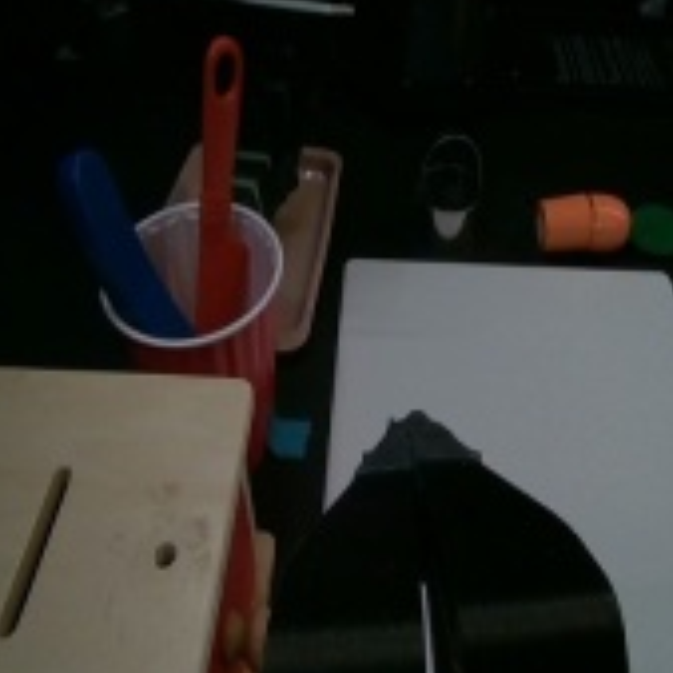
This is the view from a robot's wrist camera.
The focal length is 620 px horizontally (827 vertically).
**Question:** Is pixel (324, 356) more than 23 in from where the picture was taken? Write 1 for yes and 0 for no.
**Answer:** 0

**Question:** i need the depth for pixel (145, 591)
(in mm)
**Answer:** It's about 231 mm away.

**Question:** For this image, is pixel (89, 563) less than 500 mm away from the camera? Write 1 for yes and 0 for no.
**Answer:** 1

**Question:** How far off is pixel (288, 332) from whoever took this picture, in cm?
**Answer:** The camera is 46.0 cm from pixel (288, 332).

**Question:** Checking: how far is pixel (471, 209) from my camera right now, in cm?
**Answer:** Depth: 51.1 cm.

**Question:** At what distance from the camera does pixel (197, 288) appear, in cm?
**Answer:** Estimated at 36.1 cm.

